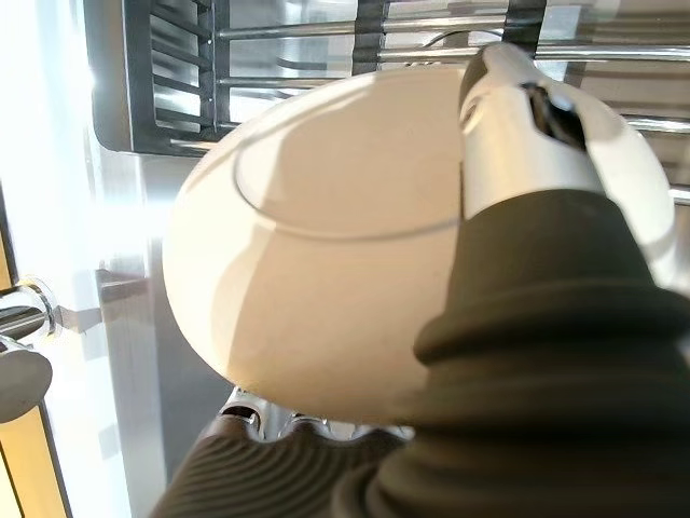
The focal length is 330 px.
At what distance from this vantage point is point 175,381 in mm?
283

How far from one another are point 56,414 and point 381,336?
0.354 metres

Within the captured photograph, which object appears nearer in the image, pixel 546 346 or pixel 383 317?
pixel 546 346

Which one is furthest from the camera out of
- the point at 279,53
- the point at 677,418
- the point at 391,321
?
the point at 279,53

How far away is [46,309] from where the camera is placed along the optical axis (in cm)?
24.1

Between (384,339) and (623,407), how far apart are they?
4.1 centimetres

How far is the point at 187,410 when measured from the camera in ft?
0.991

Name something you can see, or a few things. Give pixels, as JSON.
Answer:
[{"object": "round white plate", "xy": [345, 248]}]

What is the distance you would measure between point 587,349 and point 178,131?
0.231m

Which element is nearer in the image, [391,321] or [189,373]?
[391,321]

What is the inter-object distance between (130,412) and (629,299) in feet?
1.098

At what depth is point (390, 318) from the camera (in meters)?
0.074

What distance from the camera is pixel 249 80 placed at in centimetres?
22.1

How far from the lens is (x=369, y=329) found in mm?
75

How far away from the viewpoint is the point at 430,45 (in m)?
0.187

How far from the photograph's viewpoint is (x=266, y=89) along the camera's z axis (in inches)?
8.88

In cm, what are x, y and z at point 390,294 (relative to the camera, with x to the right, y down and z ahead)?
(1.2, 0.7, 7.5)

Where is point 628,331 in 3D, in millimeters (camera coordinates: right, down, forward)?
(40, 10, 46)
